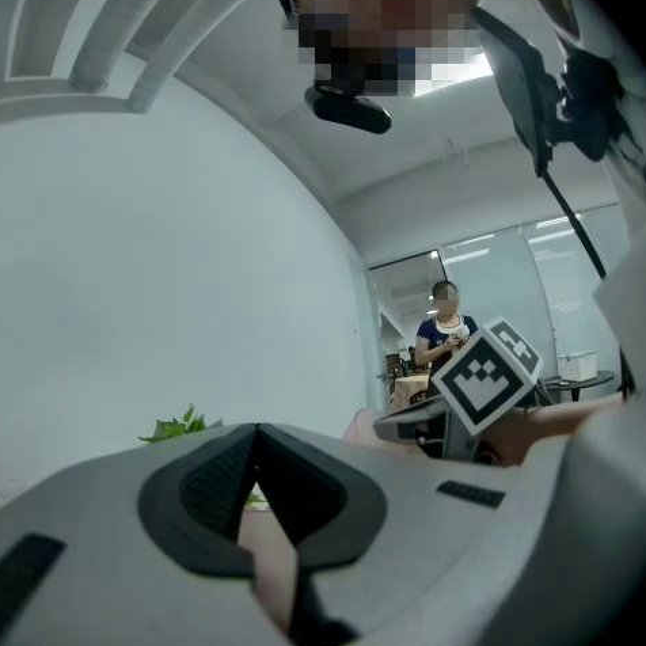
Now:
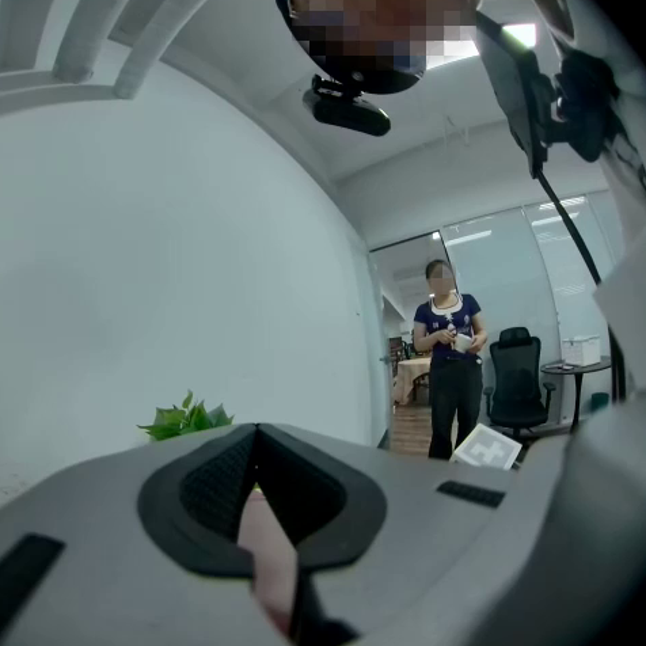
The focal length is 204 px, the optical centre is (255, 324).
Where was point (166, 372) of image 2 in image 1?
[167, 385]
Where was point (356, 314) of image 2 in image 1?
[354, 331]
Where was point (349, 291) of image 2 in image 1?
[348, 308]
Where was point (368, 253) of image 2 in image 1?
[367, 271]
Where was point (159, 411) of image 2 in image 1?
[159, 423]
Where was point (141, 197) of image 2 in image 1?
[150, 211]
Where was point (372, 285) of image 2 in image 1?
[370, 303]
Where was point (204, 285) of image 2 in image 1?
[207, 300]
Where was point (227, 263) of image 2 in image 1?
[230, 280]
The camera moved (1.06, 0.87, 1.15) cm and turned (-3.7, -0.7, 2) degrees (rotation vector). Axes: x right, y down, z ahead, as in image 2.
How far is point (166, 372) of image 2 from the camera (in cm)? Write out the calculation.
Same point in image 1: (167, 385)
Lens distortion: small
With the camera's turn undone = (167, 385) rotated by (3.7, 0.7, -2) degrees = (173, 374)
Shift in x = 173 − 166 = 7 px, too small to triangulate
Estimated depth ≈ 43.7 cm
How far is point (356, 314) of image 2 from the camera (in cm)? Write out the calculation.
Same point in image 1: (354, 331)
Lens distortion: small
With the camera's turn undone = (354, 331) rotated by (3.7, 0.7, -2) degrees = (357, 314)
Shift in x = 357 − 356 = 1 px, too small to triangulate
Estimated depth ≈ 155.8 cm
